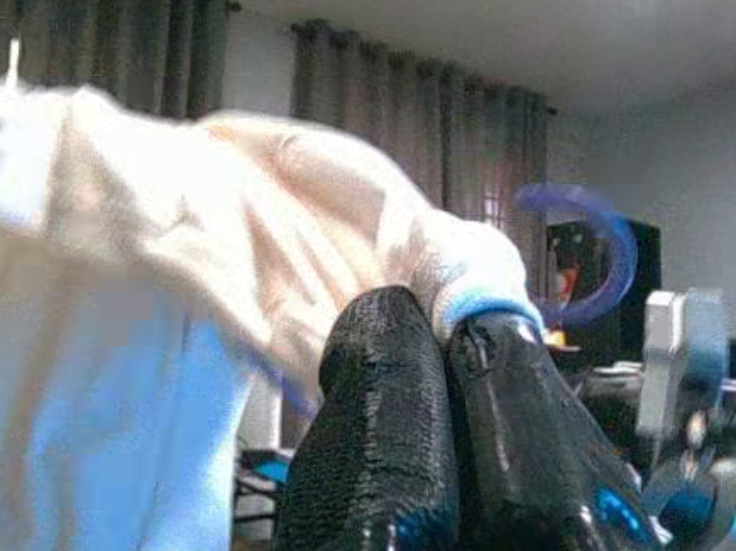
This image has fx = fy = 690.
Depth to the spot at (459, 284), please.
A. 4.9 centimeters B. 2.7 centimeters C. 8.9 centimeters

C. 8.9 centimeters

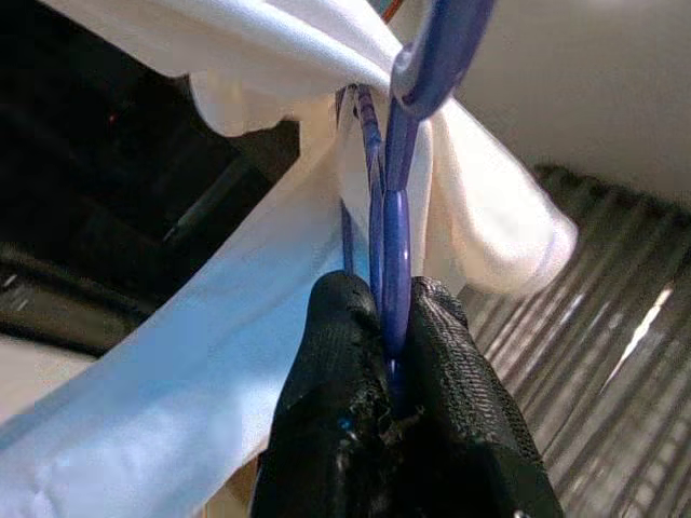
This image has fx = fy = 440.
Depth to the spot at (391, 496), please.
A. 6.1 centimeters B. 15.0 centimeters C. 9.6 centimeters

A. 6.1 centimeters

